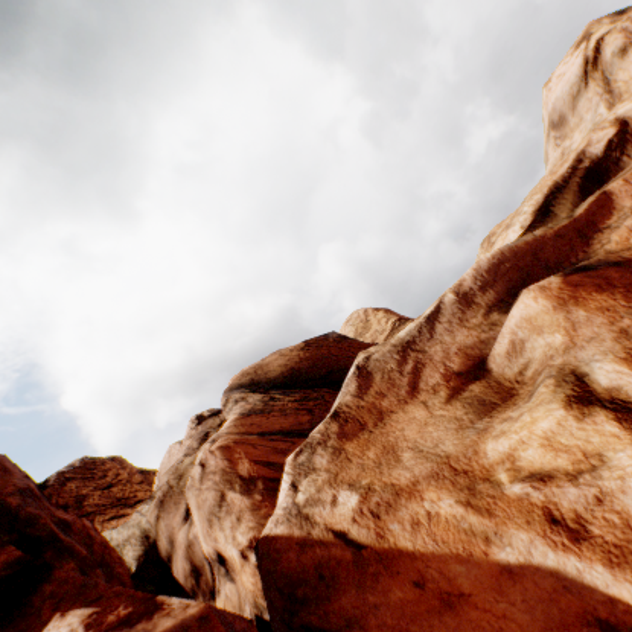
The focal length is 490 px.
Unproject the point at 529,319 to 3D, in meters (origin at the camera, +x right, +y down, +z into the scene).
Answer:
(2.82, 0.06, 6.22)

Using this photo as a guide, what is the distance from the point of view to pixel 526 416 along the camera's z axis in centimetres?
556

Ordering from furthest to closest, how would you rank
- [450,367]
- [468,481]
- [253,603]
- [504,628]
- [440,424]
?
[253,603] > [450,367] > [440,424] > [468,481] > [504,628]

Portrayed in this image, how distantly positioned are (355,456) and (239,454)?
13.7 feet

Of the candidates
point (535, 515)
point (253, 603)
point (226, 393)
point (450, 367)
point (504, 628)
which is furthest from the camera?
point (226, 393)

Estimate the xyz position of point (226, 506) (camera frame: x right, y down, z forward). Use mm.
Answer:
(-1784, 3864, 9597)

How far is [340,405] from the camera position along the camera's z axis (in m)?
7.54

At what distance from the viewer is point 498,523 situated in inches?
192

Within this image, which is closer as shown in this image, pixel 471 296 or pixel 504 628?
pixel 504 628

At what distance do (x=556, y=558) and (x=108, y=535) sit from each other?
14346mm

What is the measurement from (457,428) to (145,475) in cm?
4197

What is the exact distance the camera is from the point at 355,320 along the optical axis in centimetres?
5416

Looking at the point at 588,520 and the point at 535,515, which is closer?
the point at 588,520

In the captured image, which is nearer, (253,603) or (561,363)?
(561,363)

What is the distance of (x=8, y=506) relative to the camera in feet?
19.3

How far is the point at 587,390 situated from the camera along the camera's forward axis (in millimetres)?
5252

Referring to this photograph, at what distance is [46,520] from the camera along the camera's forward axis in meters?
5.98

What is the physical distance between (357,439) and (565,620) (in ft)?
11.8

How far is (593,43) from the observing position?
792 cm

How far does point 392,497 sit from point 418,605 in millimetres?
1309

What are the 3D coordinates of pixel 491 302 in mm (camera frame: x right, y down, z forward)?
(2563, -173, 6948)

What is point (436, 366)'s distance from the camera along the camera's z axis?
278 inches

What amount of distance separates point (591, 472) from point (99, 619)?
4.69m
